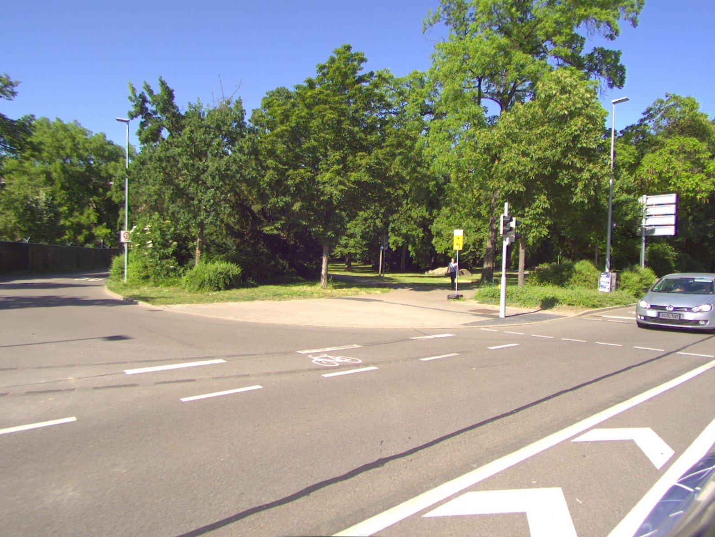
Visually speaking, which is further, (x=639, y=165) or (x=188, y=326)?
(x=639, y=165)

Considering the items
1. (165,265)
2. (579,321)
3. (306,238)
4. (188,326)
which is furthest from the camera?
(306,238)

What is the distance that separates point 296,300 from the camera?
56.4ft

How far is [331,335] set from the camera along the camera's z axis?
964 centimetres

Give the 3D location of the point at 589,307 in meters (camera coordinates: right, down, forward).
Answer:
(8.29, 1.34, 16.43)

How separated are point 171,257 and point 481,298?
1558 cm

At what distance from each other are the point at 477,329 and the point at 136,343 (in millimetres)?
7877

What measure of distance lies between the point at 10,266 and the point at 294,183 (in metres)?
24.7

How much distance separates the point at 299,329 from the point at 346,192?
1015cm

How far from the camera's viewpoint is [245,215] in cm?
2617

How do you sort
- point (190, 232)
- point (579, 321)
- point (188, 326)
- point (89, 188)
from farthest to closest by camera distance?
point (89, 188) > point (190, 232) > point (579, 321) > point (188, 326)

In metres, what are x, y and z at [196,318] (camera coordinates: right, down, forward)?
(-4.40, 1.32, 11.90)

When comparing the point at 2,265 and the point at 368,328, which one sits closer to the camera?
the point at 368,328

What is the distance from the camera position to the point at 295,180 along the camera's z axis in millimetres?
20059

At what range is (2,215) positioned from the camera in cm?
4051

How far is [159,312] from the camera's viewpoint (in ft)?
43.0

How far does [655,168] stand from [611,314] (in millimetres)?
16001

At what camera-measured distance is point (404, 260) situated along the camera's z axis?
195 feet

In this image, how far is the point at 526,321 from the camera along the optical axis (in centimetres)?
1298

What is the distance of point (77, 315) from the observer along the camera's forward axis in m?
11.7

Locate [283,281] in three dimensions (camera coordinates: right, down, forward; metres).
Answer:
(-4.31, 0.72, 25.57)

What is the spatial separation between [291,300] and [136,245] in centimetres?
1108

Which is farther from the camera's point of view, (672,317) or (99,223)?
(99,223)
